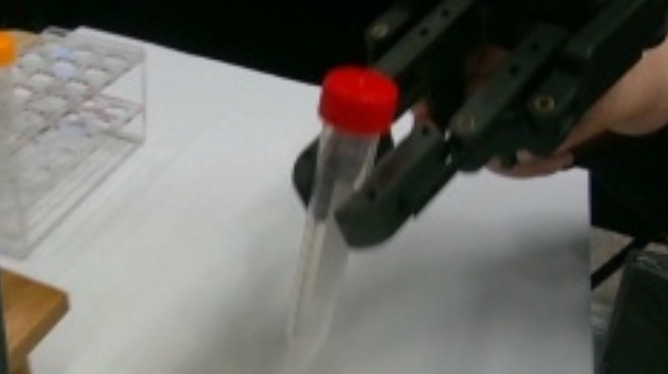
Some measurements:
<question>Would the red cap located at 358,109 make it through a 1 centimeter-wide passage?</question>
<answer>no</answer>
